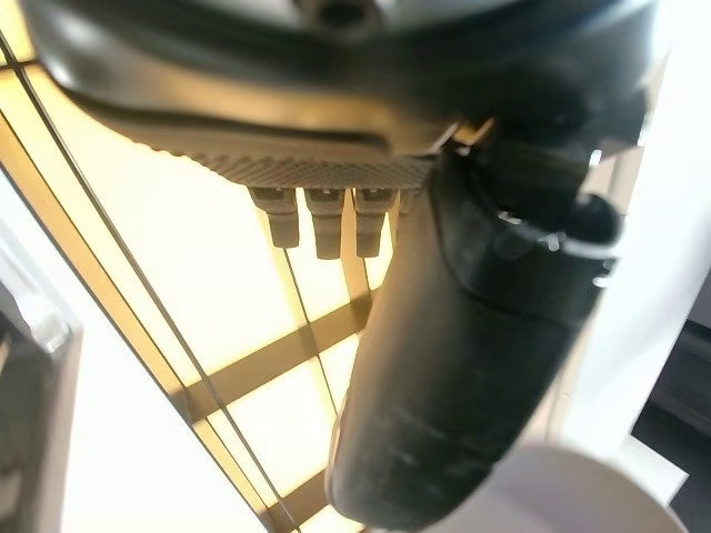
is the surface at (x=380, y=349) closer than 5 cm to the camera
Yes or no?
No.
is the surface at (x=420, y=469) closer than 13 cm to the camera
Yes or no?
Yes.
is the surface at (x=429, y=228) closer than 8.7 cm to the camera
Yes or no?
Yes.
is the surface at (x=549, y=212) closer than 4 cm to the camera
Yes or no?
No.
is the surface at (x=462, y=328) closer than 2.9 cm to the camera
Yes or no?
No.
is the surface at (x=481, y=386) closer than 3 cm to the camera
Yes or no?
No.
